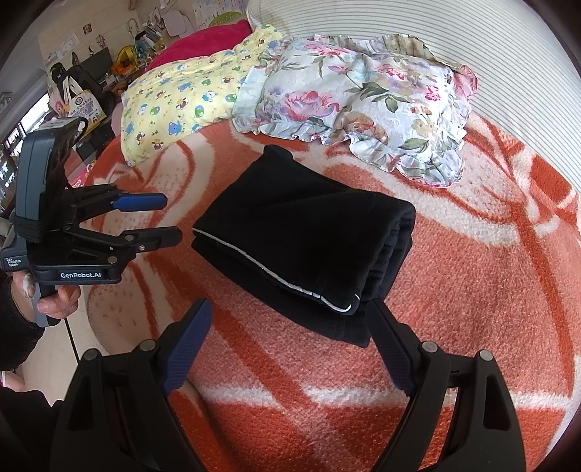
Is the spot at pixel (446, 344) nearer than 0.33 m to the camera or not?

Yes

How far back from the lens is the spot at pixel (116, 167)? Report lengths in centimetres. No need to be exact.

47

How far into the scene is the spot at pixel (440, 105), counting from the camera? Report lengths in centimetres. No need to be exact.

25

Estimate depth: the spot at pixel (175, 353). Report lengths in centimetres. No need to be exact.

7

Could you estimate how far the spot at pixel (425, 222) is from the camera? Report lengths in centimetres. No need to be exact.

23

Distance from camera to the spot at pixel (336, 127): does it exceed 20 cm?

Yes

